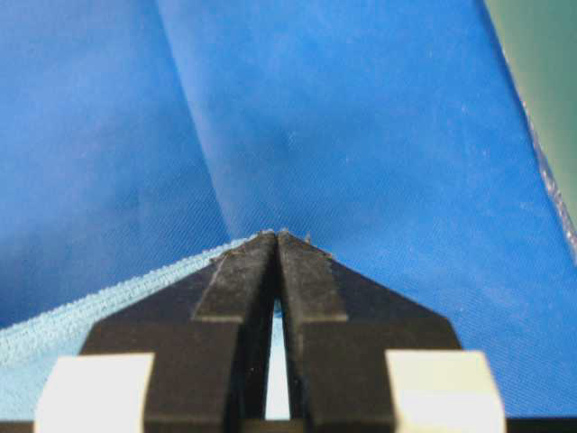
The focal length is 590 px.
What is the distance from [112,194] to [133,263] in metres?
0.030

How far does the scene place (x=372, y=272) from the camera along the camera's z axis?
0.780ft

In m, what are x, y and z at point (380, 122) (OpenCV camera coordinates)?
(0.040, -0.043, 0.245)

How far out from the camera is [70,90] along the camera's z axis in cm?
24.2

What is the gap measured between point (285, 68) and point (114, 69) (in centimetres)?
7.1

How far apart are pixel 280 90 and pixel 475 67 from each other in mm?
82

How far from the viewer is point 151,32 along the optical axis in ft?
0.807

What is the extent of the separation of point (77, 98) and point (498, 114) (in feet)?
0.572

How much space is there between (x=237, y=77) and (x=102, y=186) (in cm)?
7.2

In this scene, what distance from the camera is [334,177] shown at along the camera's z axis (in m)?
0.243

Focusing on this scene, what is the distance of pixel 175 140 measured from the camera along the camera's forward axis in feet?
0.801

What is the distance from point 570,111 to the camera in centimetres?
25.5

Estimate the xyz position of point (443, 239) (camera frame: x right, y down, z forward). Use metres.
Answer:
(0.065, 0.006, 0.241)

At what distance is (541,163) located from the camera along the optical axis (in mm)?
245

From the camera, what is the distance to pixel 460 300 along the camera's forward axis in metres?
0.236

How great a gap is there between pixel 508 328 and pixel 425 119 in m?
0.091

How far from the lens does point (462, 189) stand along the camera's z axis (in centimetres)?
24.2

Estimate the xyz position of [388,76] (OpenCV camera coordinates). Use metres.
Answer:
(0.043, -0.062, 0.245)
